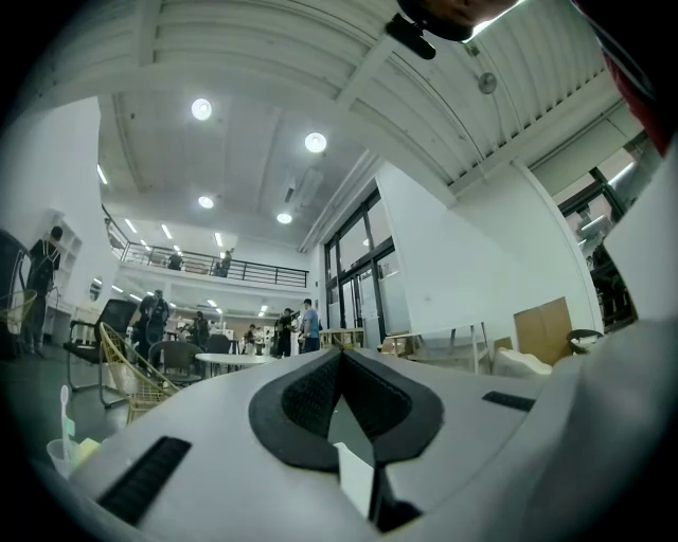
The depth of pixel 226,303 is 5.3 m.
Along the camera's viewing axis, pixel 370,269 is 4.0 m out.
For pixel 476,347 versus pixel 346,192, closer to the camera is pixel 476,347.
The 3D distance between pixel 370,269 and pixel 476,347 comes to 3.0 m.
